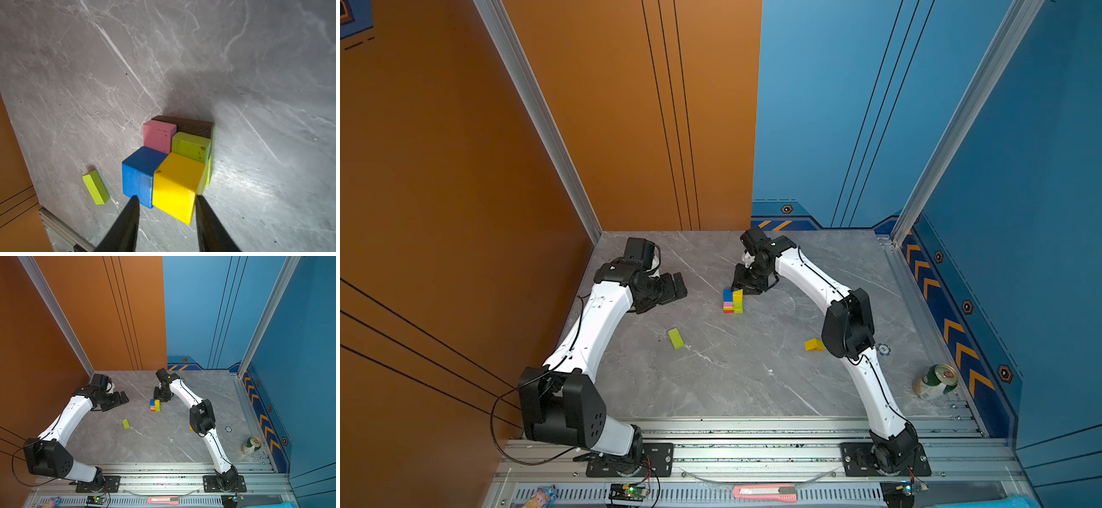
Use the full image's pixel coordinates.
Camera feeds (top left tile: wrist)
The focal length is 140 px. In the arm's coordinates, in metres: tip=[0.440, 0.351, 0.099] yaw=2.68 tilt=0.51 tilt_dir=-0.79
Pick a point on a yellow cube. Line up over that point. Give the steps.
Yellow cube: at (175, 185)
Spot straight below the gripper: (167, 200)
Error right in the image ≈ 0.005 m
Error up in the image ≈ 0.014 m
Image right, in the arm's axes = (cos(yaw), sin(yaw)) = (cos(2.68), sin(2.68)) = (-0.895, 0.445)
Image up, in the arm's axes = (-sin(yaw), cos(yaw)) = (-0.445, -0.895)
Move = error right × image right + error up × image up = 0.005 × (-0.895, 0.445) + 0.014 × (-0.445, -0.895) = (-0.011, -0.010) m
Goal = tip + move = (0.440, 0.351) + (-0.011, -0.010) = (0.429, 0.341) m
Distance to move = √((-0.011)² + (-0.010)²) = 0.015 m
Lined up before moving (within 0.02 m)? 0.015 < 0.02, so yes
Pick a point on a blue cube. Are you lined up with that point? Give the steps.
Blue cube: at (140, 174)
Spot straight below the gripper: (167, 200)
Error right in the image ≈ -0.022 m
Error up in the image ≈ 0.011 m
Image right, in the arm's axes = (cos(yaw), sin(yaw)) = (cos(2.68), sin(2.68)) = (-0.895, 0.445)
Image up, in the arm's axes = (-sin(yaw), cos(yaw)) = (-0.445, -0.895)
Move = error right × image right + error up × image up = -0.022 × (-0.895, 0.445) + 0.011 × (-0.445, -0.895) = (0.015, -0.020) m
Goal = tip + move = (0.440, 0.351) + (0.015, -0.020) = (0.455, 0.331) m
Distance to move = √(0.015² + (-0.020)²) = 0.025 m
Lined up (within 0.02 m)? 0.025 ≥ 0.02, so no
